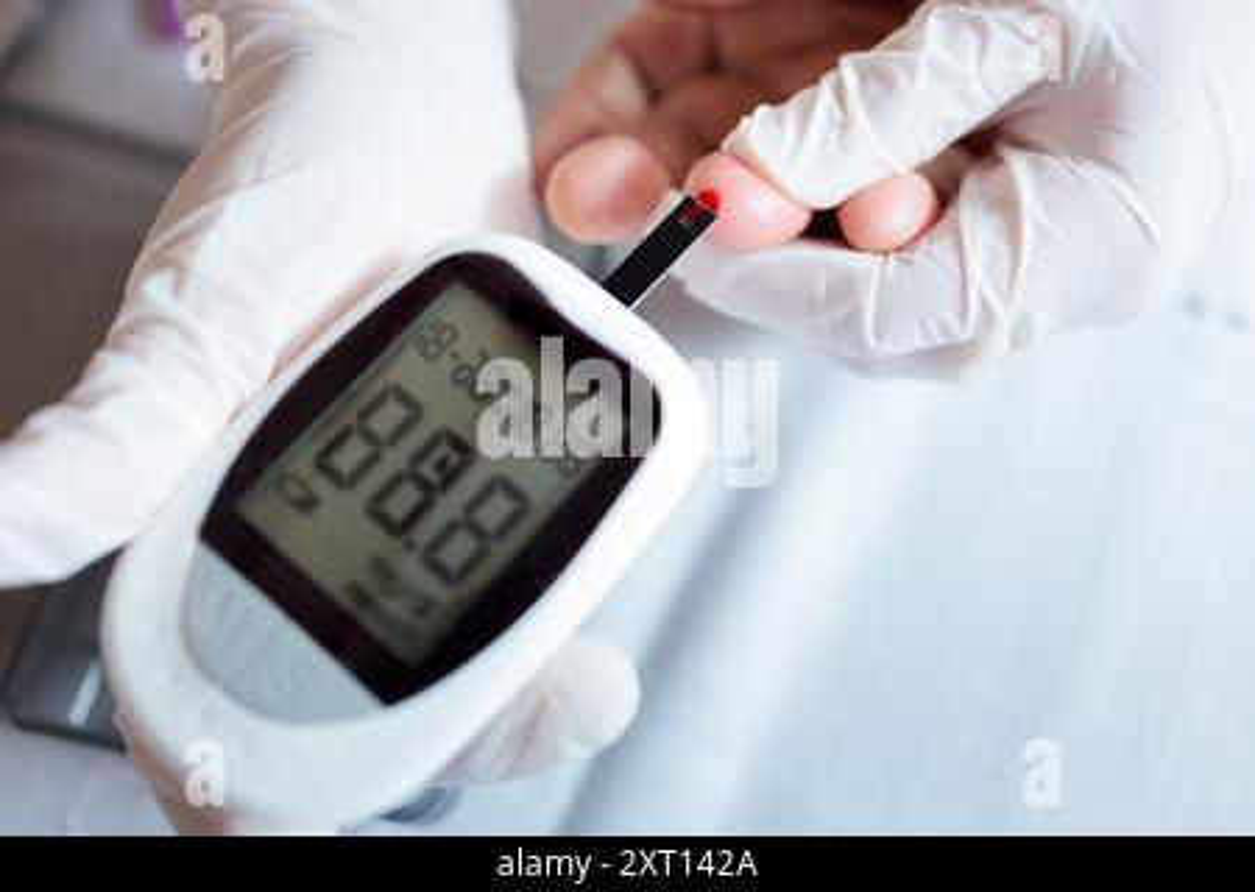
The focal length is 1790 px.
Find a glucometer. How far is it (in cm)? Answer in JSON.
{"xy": [405, 531], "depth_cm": 24.0}
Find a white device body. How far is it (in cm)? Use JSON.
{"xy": [291, 675], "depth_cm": 23.3}
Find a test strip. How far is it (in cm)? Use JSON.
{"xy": [662, 249], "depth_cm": 25.5}
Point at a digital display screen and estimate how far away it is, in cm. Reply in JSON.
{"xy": [414, 480], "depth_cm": 24.2}
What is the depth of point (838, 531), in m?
0.307
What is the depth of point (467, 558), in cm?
23.9
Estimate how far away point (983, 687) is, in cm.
29.5
